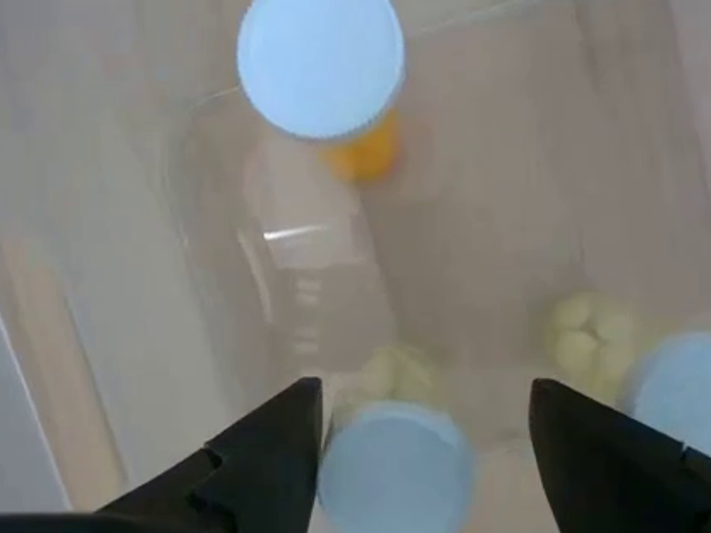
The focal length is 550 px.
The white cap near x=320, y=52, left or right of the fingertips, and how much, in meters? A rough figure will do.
I'd say 0.02 meters to the left.

